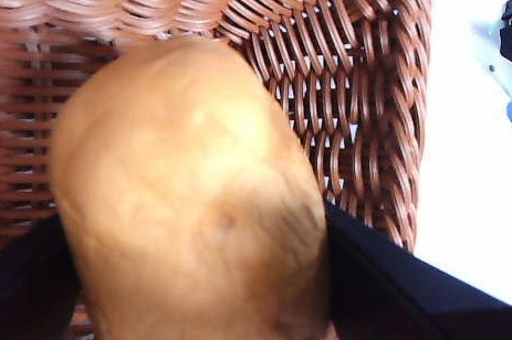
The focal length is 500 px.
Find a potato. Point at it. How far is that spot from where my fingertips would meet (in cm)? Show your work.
Where the fingertips would meet: pixel (199, 213), depth ≈ 13.3 cm
Potato: pixel (189, 204), depth ≈ 9.0 cm
Forward = object depth - fingertip depth = 9.0 - 13.3 = -4.3 cm
Right of the fingertips ≈ -0.2 cm
Down from the fingertips ≈ -1.0 cm
Distance = sqrt(forward^2 + right^2 + down^2) = sqrt((-4.3)^2 + (-0.2)^2 + (-1.0)^2) = 4.4 cm
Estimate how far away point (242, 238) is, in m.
0.09
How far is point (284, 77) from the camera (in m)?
0.21
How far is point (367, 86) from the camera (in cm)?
18.4
